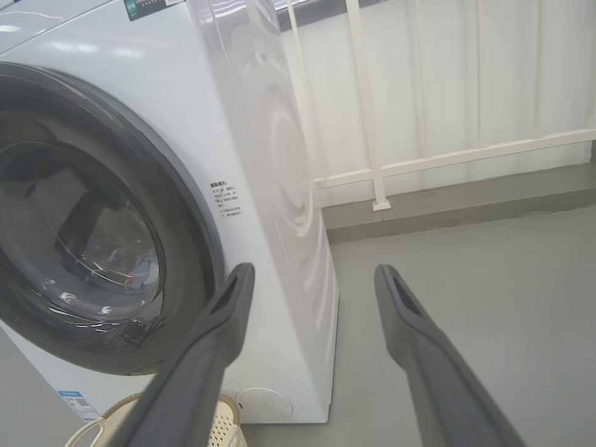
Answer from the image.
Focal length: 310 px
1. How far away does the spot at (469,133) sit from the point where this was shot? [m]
The depth is 1.007 m.
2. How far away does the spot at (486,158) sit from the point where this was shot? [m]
The depth is 1.004 m.
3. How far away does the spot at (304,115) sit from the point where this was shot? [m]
The depth is 1.045 m.
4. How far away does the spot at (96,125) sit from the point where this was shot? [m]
The depth is 0.317 m.
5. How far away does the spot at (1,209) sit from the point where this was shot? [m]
The depth is 0.452 m.
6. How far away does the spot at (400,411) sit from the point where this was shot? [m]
The depth is 0.515 m.
